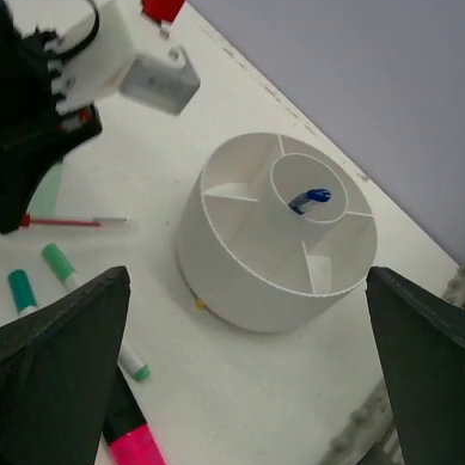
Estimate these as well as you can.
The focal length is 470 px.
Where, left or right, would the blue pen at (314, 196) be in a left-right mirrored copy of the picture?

Left

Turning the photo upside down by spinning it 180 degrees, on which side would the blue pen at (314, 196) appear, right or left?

Left

